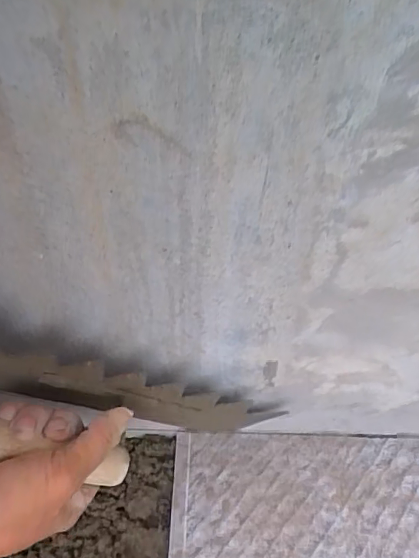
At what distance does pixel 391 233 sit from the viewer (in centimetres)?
29.1

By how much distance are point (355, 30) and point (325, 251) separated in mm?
134

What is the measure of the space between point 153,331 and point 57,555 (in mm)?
244

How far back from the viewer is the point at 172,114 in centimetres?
23.7

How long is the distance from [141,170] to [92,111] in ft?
0.139

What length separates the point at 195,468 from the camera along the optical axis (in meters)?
0.463

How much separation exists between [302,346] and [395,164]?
0.174m

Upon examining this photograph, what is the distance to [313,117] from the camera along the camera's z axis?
23.5 centimetres

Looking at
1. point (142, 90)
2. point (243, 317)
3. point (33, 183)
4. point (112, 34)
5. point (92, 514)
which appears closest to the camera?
point (112, 34)

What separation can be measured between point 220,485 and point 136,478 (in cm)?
8.4

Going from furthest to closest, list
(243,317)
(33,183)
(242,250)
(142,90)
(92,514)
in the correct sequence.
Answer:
(92,514), (243,317), (242,250), (33,183), (142,90)

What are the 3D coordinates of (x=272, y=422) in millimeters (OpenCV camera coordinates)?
(63, 146, 482)

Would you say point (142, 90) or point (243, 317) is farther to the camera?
point (243, 317)

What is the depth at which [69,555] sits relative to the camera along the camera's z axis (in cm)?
43.1

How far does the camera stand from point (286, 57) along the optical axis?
21.7cm

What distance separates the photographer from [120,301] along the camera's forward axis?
343 mm

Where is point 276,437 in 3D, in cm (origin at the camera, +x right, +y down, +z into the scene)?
(6.8, 16.2, 48.4)

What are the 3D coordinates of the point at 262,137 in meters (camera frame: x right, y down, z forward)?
(0.028, -0.074, 0.244)

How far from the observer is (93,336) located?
1.227 feet

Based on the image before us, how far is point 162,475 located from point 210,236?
0.923 ft

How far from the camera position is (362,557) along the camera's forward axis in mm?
414

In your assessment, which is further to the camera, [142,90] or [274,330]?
[274,330]

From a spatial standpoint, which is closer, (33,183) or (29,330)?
(33,183)
